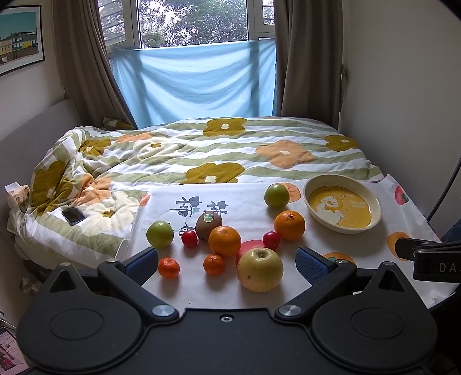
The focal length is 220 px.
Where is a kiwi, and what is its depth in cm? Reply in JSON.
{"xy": [209, 220], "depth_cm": 41.0}
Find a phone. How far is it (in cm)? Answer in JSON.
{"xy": [72, 215], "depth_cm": 76.7}
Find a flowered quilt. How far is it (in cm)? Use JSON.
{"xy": [104, 173], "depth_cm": 101.5}
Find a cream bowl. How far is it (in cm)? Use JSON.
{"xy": [328, 178], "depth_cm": 51.6}
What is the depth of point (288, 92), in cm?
143.0
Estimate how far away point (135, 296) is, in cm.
6.8
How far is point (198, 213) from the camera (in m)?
0.481
